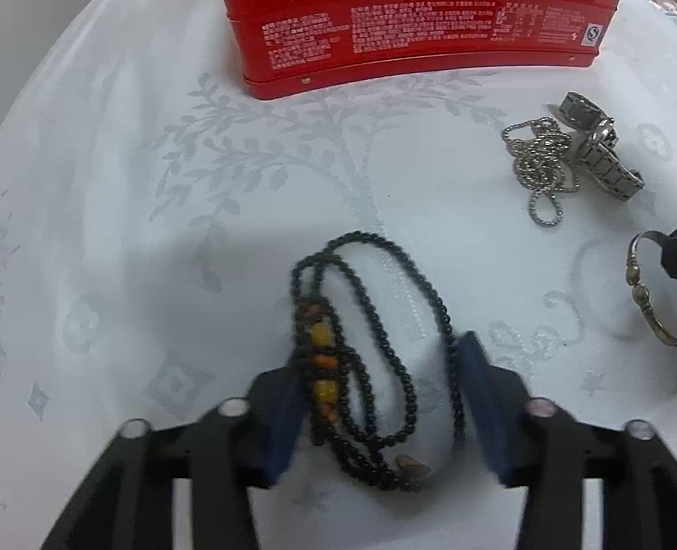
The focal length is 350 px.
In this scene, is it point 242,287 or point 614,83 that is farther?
point 614,83

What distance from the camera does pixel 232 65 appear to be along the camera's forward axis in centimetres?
19.9

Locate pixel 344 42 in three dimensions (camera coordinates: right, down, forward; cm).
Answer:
(-0.1, -11.9, 15.4)

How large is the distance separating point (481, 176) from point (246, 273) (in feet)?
0.363

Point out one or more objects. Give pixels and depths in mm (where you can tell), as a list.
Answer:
- black bead necklace (380, 340)
- silver ball chain (541, 161)
- metal watch (604, 150): 124 mm

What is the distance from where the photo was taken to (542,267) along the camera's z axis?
0.415ft

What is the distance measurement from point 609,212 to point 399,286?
0.367 ft

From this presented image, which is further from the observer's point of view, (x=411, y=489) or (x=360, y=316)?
(x=360, y=316)

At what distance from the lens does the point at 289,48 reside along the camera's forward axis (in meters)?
0.151

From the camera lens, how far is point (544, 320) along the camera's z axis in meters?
0.118

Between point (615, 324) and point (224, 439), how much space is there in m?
0.147

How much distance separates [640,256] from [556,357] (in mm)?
72

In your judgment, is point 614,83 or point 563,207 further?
point 614,83

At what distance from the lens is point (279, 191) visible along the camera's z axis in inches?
6.05

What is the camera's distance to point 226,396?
123 millimetres

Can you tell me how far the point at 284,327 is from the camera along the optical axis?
0.130 m

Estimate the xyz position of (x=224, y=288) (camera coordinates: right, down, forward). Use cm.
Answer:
(-4.7, 0.6, 13.9)

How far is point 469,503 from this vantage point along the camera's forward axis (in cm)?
9.8
